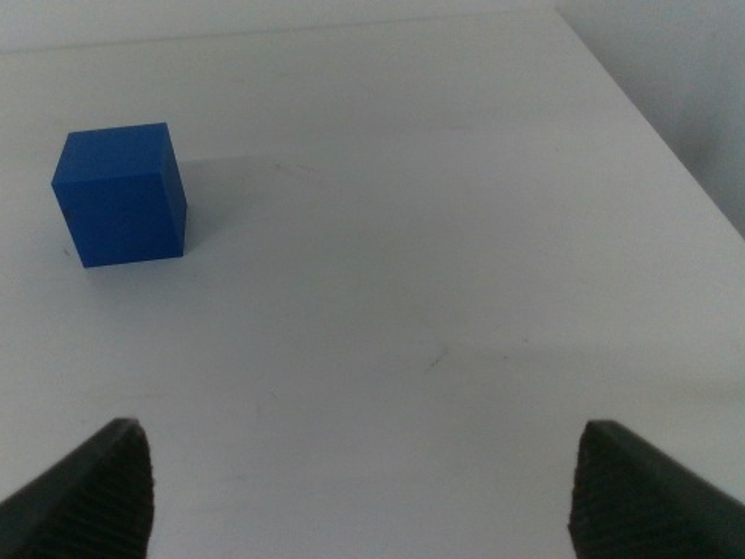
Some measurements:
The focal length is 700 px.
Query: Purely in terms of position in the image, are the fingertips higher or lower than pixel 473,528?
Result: The fingertips are higher in the image.
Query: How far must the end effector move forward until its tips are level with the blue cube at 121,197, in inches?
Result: About 9.1in, forward only.
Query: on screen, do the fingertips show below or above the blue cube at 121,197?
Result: The fingertips appear below the blue cube at 121,197 in the camera image.
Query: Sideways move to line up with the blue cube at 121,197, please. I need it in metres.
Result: From here, 0.107m left.
